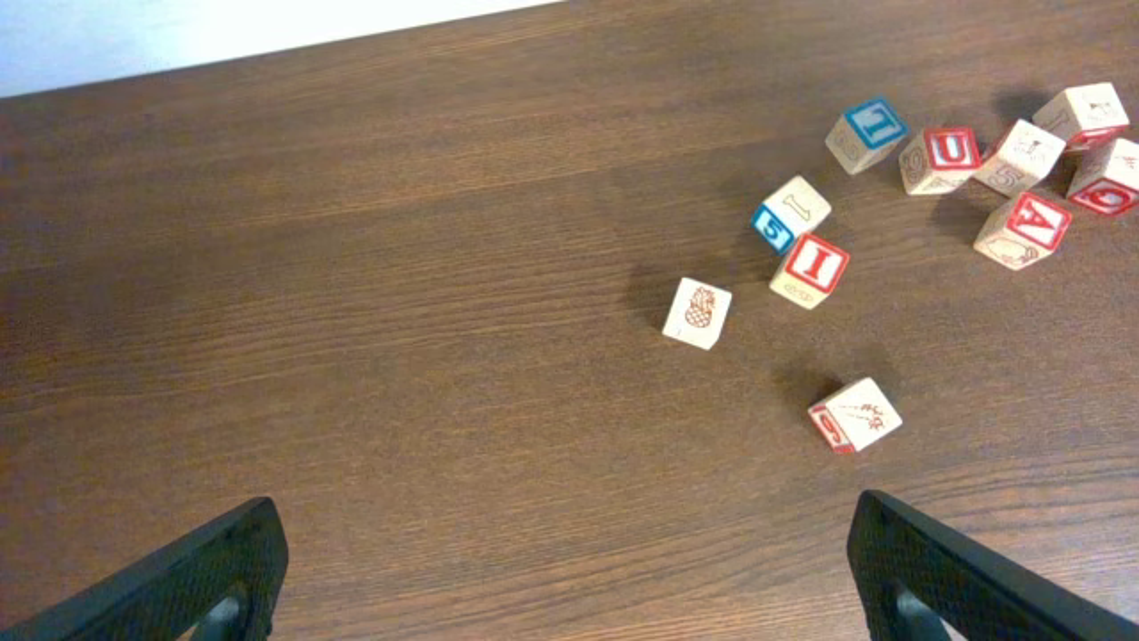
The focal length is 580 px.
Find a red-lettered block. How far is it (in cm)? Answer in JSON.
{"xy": [1106, 184], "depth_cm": 35.2}
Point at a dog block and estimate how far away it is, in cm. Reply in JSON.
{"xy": [1025, 225], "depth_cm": 34.1}
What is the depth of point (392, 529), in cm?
33.8
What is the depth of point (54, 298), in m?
0.39
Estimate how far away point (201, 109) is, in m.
0.43
